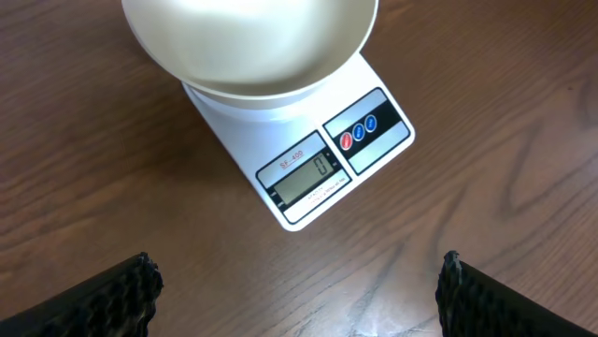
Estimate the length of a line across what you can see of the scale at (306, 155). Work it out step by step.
True span ≈ 15.0 cm
Edge pixels: (235, 161), (368, 65)
Apparent span = √((368 - 235)² + (161 - 65)²) = 164 px
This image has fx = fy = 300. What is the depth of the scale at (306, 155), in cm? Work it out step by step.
Depth = focal length · true span / apparent span = 300 · 15.0 / 164 = 27.4 cm
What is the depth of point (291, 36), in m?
0.259
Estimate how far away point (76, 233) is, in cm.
25.2
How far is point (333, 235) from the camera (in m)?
0.273
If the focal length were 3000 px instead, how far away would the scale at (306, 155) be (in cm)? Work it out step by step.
Depth = focal length · true span / apparent span = 3000 · 15.0 / 164 = 274.4 cm
